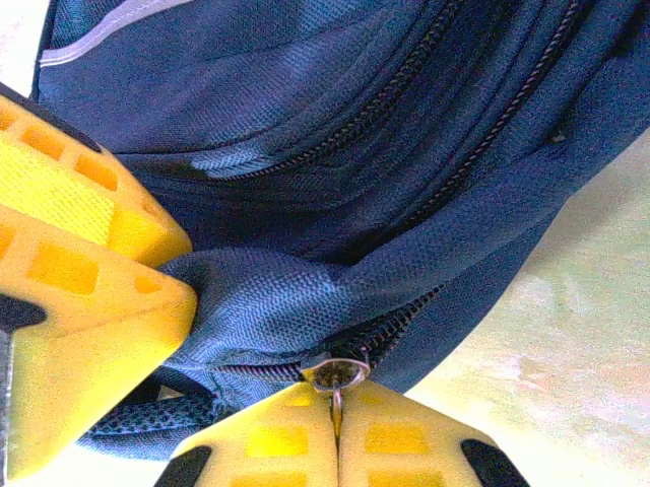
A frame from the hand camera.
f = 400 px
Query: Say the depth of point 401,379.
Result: 12.3 centimeters
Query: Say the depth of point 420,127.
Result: 9.2 centimeters
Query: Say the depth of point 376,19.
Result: 8.6 centimeters
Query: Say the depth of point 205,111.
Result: 10.6 centimeters
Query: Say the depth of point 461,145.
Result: 9.0 centimeters
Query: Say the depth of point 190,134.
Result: 10.5 centimeters
